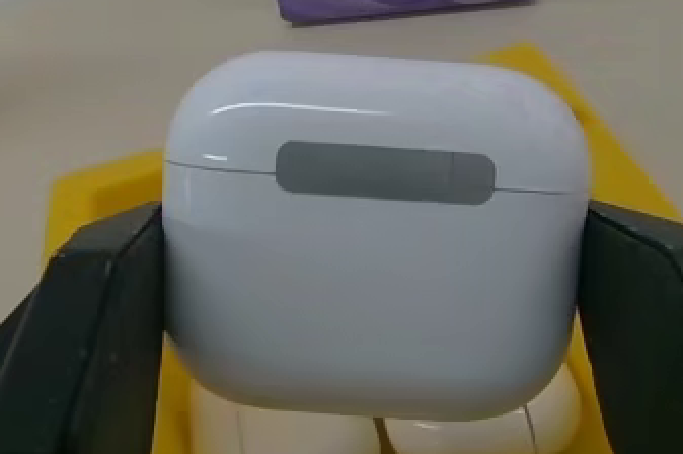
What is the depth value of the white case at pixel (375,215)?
Around 0.089 m.

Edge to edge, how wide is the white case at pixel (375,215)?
Around 0.047 m.

